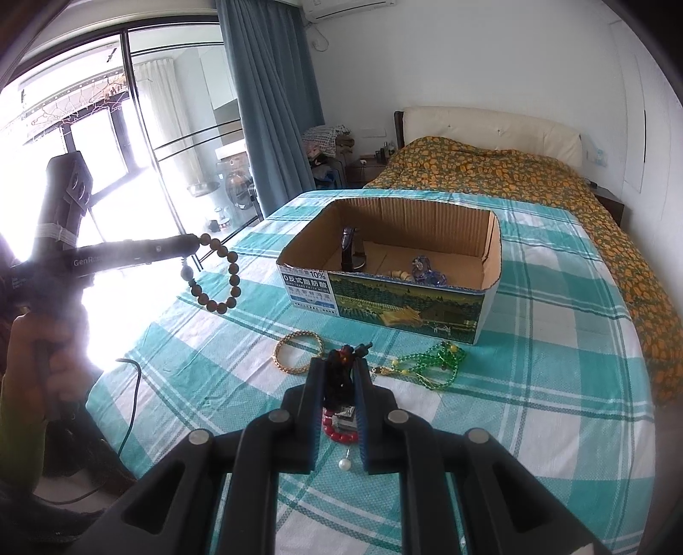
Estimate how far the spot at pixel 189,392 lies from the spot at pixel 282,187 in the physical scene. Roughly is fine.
178cm

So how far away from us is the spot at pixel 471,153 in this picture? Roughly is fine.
163cm

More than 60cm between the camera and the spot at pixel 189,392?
no

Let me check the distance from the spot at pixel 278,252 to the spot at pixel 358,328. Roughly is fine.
29cm

